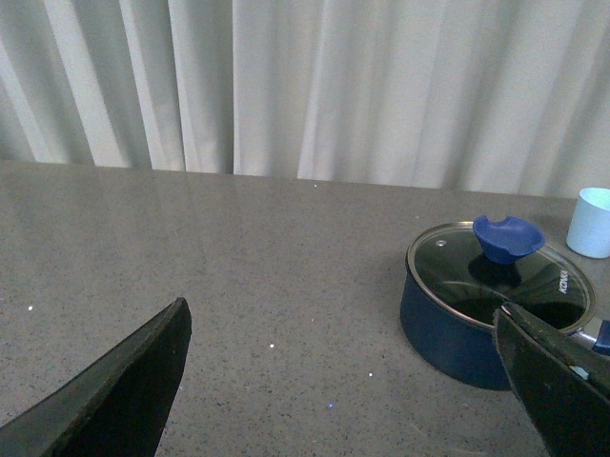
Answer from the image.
| depth to the lid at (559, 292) | 35.2cm. |
| L/R offset from the jaws to the lid | 23.1cm right. |
